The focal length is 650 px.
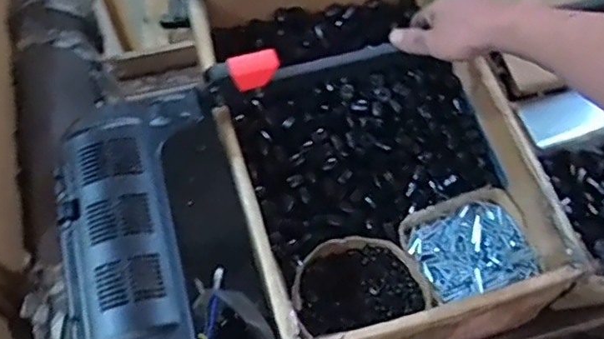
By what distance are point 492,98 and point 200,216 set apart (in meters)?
0.456

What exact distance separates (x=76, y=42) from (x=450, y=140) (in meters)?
0.517

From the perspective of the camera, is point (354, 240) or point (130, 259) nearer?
point (130, 259)

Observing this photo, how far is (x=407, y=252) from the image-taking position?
0.815 metres

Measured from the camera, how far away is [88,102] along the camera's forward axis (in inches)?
32.10

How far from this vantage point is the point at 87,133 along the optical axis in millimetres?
725

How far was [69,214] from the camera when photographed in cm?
67.5

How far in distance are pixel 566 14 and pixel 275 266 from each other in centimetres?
38.3

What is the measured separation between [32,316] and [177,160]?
36.0 cm

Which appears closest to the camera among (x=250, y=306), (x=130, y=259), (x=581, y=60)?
(x=581, y=60)

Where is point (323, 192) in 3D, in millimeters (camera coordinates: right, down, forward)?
(30, 33, 887)

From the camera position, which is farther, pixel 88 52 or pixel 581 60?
pixel 88 52

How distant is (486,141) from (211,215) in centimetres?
41.7

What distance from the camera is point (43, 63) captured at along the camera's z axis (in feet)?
2.740

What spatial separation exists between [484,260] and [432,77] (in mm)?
275

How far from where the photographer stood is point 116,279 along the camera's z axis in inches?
25.12

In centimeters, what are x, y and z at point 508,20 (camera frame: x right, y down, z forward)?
(19.3, -13.9, 60.6)

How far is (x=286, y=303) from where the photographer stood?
0.679 meters

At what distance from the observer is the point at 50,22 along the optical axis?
2.921 feet

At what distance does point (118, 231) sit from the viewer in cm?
66.3

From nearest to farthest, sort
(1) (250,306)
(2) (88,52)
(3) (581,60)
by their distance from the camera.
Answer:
1. (3) (581,60)
2. (1) (250,306)
3. (2) (88,52)

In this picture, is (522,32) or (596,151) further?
(596,151)

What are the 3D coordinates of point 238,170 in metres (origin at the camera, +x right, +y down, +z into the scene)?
(-0.074, 0.002, 0.765)
